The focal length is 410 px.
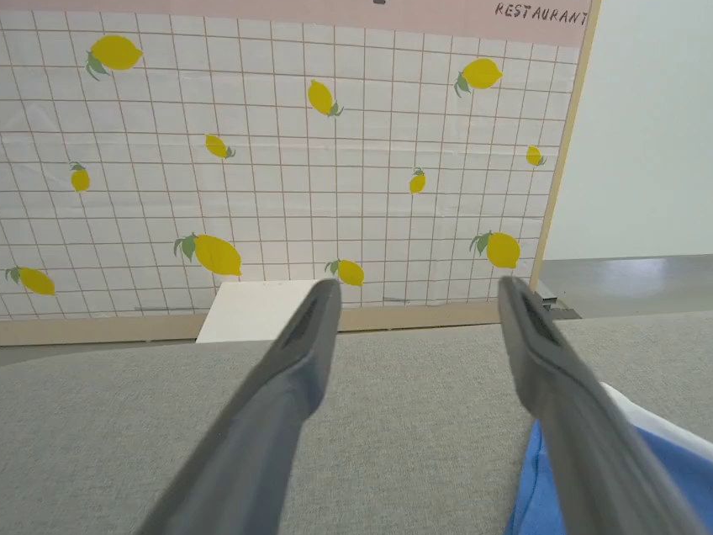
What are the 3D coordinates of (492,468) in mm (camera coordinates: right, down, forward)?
(81, 120, 240)

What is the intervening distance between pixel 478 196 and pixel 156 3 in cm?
61.8

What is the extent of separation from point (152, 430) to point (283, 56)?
59.0 centimetres

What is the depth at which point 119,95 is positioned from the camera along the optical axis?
68.2 centimetres

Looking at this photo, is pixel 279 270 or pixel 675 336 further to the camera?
pixel 279 270

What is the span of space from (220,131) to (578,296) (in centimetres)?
95.8

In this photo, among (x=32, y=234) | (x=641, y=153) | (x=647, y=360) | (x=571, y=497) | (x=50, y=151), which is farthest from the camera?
(x=641, y=153)

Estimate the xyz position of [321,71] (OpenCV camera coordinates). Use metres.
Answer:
(-0.058, -0.325, 0.685)

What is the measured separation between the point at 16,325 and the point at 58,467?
2.606ft

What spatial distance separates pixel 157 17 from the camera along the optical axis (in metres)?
0.63

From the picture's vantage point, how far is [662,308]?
3.370 ft

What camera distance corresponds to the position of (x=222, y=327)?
739mm

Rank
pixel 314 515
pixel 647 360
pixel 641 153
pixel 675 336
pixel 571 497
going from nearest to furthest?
pixel 571 497
pixel 314 515
pixel 647 360
pixel 675 336
pixel 641 153

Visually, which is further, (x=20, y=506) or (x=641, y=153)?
(x=641, y=153)

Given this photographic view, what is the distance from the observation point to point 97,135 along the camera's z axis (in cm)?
71.0

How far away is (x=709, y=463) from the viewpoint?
21.1 centimetres

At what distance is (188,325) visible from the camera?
2.980ft

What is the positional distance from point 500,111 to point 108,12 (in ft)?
2.11

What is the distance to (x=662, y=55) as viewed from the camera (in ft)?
2.86

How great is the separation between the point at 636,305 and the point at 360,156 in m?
0.85

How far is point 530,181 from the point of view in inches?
31.46

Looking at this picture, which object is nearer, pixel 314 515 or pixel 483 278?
pixel 314 515

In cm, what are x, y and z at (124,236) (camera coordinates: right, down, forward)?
(-42.4, -5.7, 80.0)
